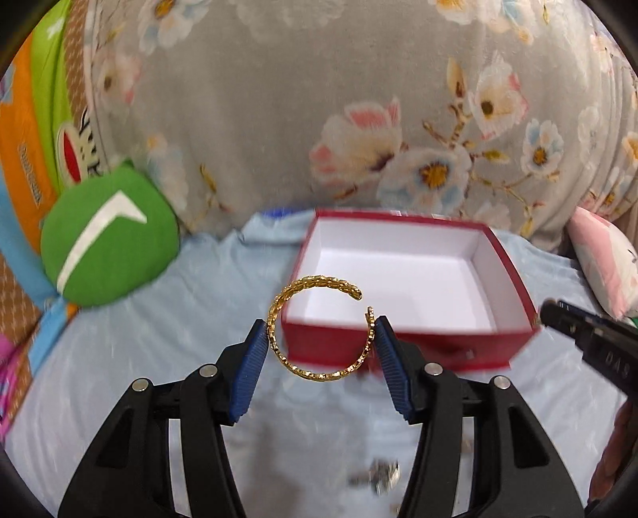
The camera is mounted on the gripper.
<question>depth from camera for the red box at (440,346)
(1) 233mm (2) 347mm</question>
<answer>1</answer>
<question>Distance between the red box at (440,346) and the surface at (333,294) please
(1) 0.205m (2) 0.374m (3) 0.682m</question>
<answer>1</answer>
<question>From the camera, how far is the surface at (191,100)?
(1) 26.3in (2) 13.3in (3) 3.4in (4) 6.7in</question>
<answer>2</answer>
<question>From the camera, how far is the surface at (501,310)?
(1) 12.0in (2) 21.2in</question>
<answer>1</answer>
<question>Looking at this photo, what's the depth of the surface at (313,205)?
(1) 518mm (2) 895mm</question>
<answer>1</answer>
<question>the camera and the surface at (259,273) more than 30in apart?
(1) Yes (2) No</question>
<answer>2</answer>
